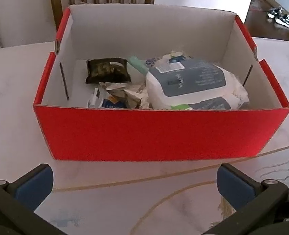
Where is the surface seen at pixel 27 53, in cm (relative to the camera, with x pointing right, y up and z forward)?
(-22.4, 12.1, 44.4)

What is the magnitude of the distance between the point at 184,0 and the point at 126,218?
3.611 ft

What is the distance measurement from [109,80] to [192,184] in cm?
19.8

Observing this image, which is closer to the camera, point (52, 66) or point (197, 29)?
point (52, 66)

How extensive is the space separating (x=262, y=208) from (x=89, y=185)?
0.253m

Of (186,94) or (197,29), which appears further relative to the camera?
(197,29)

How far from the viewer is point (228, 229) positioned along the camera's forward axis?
0.215ft

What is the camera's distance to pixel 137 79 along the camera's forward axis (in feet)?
1.367

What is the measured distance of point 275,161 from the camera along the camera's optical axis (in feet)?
1.105

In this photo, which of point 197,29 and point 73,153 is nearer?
point 73,153

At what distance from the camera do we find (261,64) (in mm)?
311

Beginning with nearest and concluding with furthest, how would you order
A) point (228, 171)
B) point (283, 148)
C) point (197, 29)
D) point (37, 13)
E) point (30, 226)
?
point (30, 226) < point (228, 171) < point (283, 148) < point (197, 29) < point (37, 13)

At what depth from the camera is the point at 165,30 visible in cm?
40.1

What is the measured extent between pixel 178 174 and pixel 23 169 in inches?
7.83

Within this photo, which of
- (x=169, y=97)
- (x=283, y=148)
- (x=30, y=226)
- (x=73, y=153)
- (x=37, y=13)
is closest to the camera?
(x=30, y=226)

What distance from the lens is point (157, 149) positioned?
0.976 ft

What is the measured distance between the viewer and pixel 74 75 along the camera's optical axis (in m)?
0.410

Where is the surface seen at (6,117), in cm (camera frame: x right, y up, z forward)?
(-20.8, -0.2, 34.8)

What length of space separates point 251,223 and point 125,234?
0.226 metres

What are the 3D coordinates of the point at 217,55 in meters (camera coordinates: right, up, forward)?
(0.135, 0.112, 0.447)

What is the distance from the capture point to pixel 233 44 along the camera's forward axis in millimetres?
398

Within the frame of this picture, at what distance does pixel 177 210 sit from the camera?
0.287 metres

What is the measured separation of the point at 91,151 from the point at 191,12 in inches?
10.25
